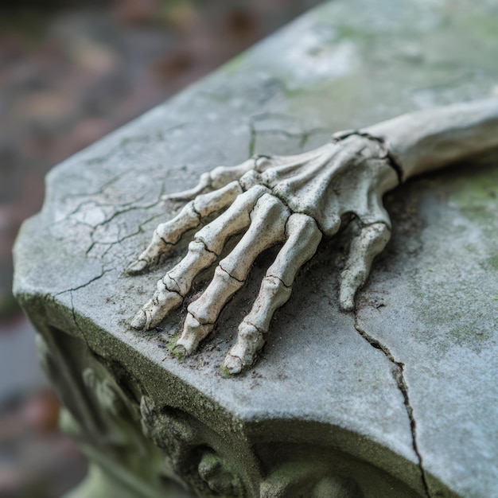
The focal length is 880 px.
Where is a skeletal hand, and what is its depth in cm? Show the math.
Location: (268, 224)
Endpoints: (132, 324), (387, 157)
Apparent size = sqrt((387 - 132)**2 + (324 - 157)**2) = 305 px
True size ~ 16.5 cm
Distance from the camera = focal length * true size / apparent size = 880 * 16.5 / 305 = 47.6 cm
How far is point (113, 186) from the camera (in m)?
0.56
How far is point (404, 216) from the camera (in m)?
0.53
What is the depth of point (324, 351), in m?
0.45
